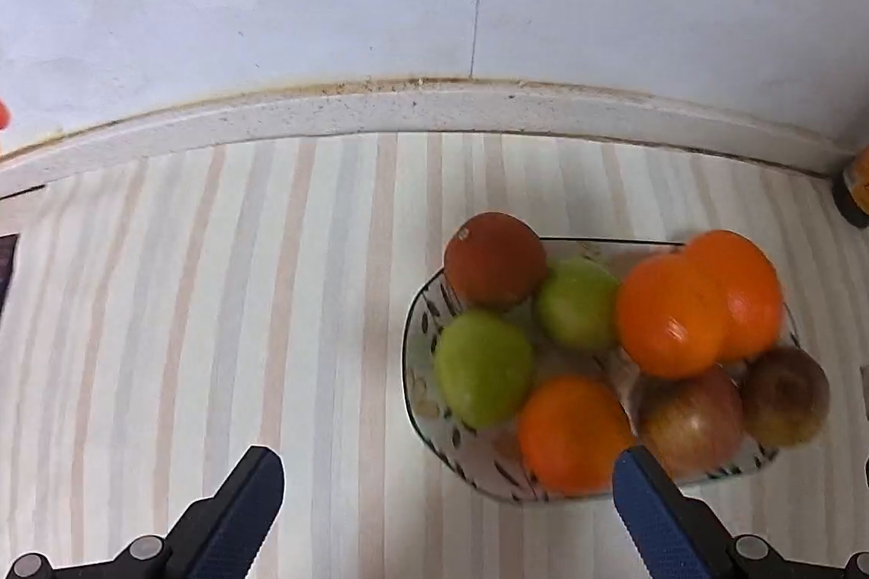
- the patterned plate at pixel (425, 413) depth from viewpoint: 25.5 cm
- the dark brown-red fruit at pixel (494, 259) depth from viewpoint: 23.9 cm
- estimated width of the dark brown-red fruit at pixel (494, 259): 5.3 cm
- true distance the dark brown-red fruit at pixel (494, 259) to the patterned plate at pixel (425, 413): 9.1 cm
